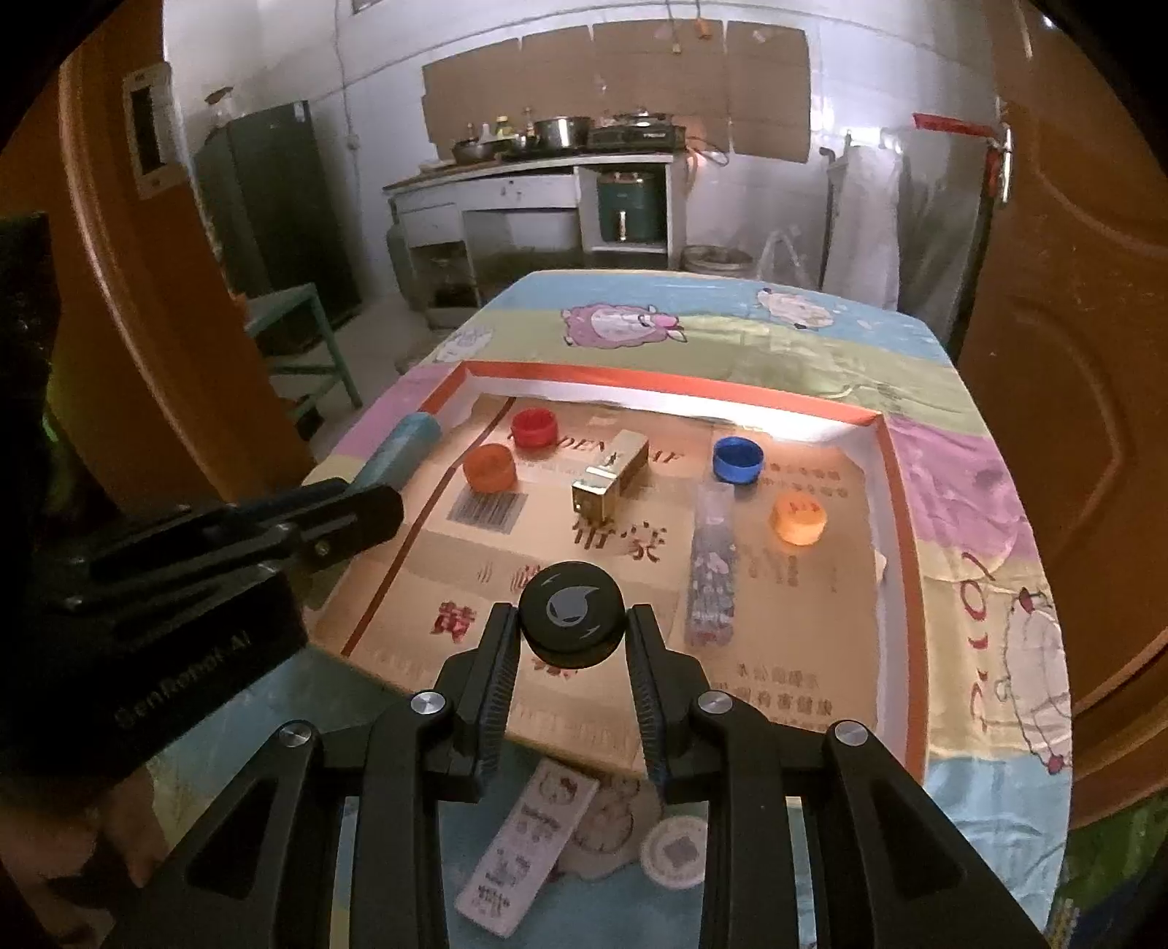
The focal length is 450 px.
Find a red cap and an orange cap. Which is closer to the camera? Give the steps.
Red cap: at (531, 428), depth ≈ 28.8 cm
Orange cap: at (490, 468), depth ≈ 25.4 cm
Comparison: 25.4 < 28.8
Closer: orange cap
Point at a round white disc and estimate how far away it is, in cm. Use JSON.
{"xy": [674, 850], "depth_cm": 12.1}
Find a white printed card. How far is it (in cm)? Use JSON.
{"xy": [525, 847], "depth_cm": 12.9}
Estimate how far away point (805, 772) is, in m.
0.060
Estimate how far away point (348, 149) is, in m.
1.750
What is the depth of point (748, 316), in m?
0.404
